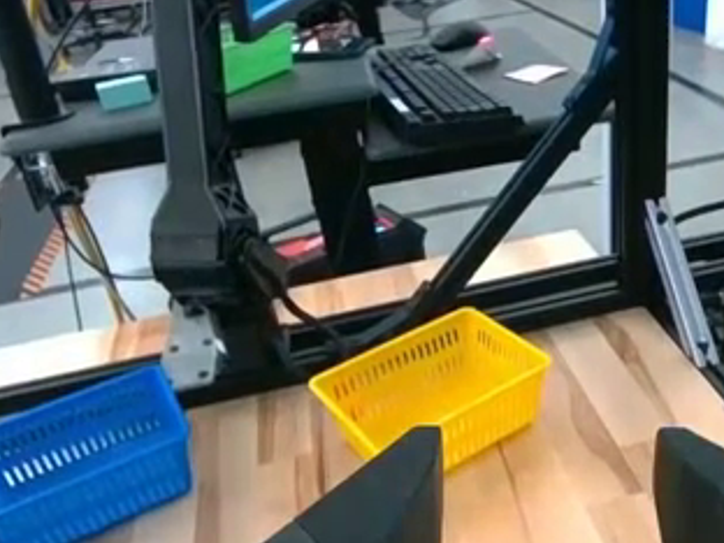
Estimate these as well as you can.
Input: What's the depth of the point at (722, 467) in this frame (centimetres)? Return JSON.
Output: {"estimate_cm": 8.2}
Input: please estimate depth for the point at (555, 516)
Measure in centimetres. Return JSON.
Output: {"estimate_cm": 47.8}
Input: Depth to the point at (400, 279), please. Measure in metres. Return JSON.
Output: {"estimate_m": 0.791}
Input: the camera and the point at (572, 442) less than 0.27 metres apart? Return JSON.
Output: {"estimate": false}
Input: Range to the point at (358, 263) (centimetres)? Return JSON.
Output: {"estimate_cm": 108.9}
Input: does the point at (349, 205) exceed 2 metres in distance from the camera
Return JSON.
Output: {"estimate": false}
